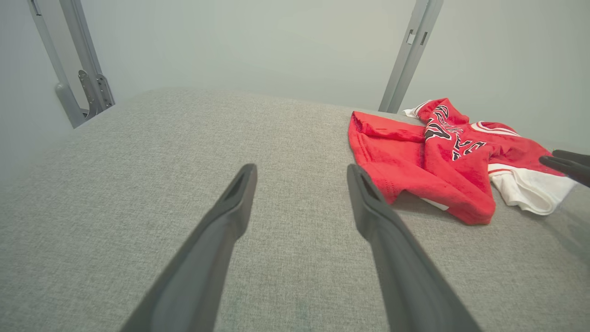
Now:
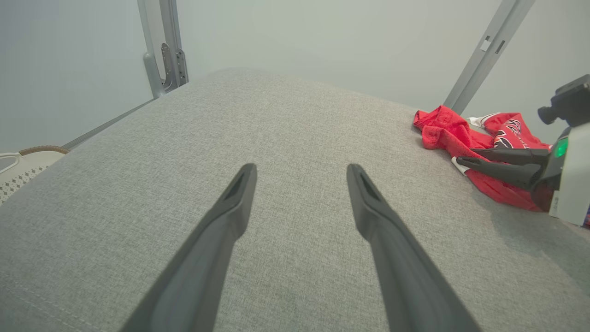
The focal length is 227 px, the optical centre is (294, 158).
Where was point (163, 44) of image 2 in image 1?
[80, 71]
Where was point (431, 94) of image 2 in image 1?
[369, 91]
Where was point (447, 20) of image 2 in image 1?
[371, 19]
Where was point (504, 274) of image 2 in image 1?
[452, 276]
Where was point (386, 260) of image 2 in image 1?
on the gripper
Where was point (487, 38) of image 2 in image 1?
[411, 32]
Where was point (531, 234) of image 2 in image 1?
[473, 224]
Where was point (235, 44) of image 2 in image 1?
[162, 62]
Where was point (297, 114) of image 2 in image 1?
[224, 134]
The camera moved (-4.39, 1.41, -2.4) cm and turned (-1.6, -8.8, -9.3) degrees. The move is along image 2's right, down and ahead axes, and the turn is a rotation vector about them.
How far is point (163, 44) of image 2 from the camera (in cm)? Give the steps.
In image 1: (80, 71)
Lens distortion: too large to triangulate
Estimated depth ≈ 76.1 cm
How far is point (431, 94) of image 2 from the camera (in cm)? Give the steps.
In image 1: (369, 91)
Lens distortion: small
Corrected for the turn = (369, 91) rotated by (1.6, 8.8, 9.3) degrees = (422, 96)
Shift in x = 422 - 431 = -9 px, too small to triangulate
Estimated depth ≈ 70.9 cm
